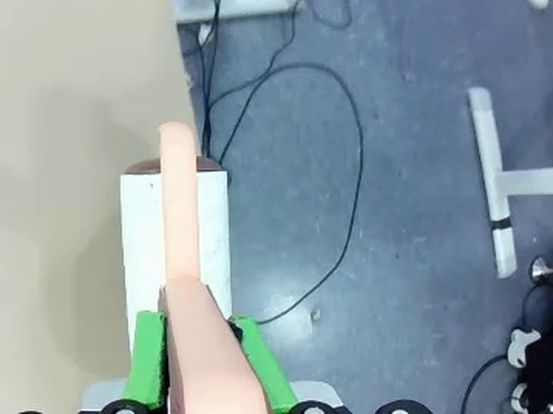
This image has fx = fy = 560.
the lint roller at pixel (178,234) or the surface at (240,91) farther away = surface at (240,91)
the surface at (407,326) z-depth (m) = 1.39
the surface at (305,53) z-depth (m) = 1.31
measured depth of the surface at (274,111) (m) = 1.28
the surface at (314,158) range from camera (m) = 1.31
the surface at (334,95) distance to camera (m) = 1.33
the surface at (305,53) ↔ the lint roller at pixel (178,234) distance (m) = 1.19
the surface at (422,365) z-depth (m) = 1.40
